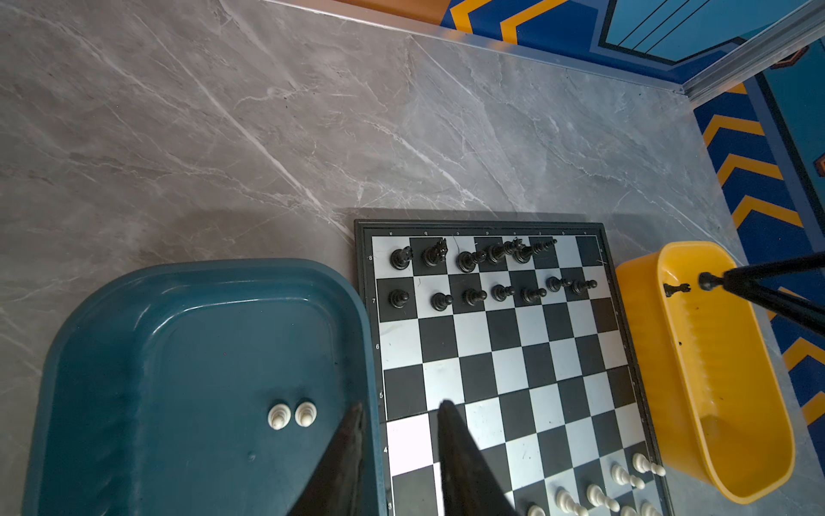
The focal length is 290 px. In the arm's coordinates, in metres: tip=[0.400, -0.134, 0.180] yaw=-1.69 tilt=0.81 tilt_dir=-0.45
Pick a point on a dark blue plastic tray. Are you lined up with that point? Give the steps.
Dark blue plastic tray: pixel (190, 345)
Where the gripper would land if lowered straight down: (335, 374)
Gap right in the image ≈ -0.107 m
Gap up in the image ≈ 0.023 m
Image right, in the arm's axes = (cos(yaw), sin(yaw)) = (cos(-1.69), sin(-1.69)) = (-0.119, -0.993)
Image up, in the arm's axes = (-sin(yaw), cos(yaw)) = (0.993, -0.119)
Move = gap right × image right + gap up × image up = -0.107 × (-0.119, -0.993) + 0.023 × (0.993, -0.119) = (0.036, 0.104) m
Goal = tip + move = (0.400, -0.134) + (0.036, 0.104) = (0.436, -0.030) m
Distance to move = √(0.036² + 0.104²) = 0.110 m
Lined up (within 0.02 m)? 0.110 ≥ 0.02, so no
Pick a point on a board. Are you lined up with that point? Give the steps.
Board: pixel (534, 368)
Where the gripper would land if lowered straight down: (335, 374)
Gap right in the image ≈ 0.191 m
Gap up in the image ≈ 0.001 m
Image right, in the arm's axes = (cos(yaw), sin(yaw)) = (cos(-1.69), sin(-1.69)) = (-0.119, -0.993)
Image up, in the arm's axes = (-sin(yaw), cos(yaw)) = (0.993, -0.119)
Move = gap right × image right + gap up × image up = 0.191 × (-0.119, -0.993) + 0.001 × (0.993, -0.119) = (-0.022, -0.190) m
Goal = tip + move = (0.400, -0.134) + (-0.022, -0.190) = (0.378, -0.324) m
Distance to move = √((-0.022)² + (-0.190)²) = 0.191 m
Lined up (within 0.02 m)? 0.191 ≥ 0.02, so no
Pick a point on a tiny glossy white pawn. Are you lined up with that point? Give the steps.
Tiny glossy white pawn: pixel (623, 477)
Where the gripper would land if lowered straight down: (335, 374)
Gap right in the image ≈ 0.277 m
Gap up in the image ≈ -0.095 m
Image right, in the arm's axes = (cos(yaw), sin(yaw)) = (cos(-1.69), sin(-1.69)) = (-0.119, -0.993)
Image up, in the arm's axes = (-sin(yaw), cos(yaw)) = (0.993, -0.119)
Move = gap right × image right + gap up × image up = 0.277 × (-0.119, -0.993) + (-0.095) × (0.993, -0.119) = (-0.127, -0.264) m
Goal = tip + move = (0.400, -0.134) + (-0.127, -0.264) = (0.273, -0.398) m
Distance to move = √((-0.127)² + (-0.264)²) = 0.293 m
Lined up (within 0.02 m)? 0.293 ≥ 0.02, so no
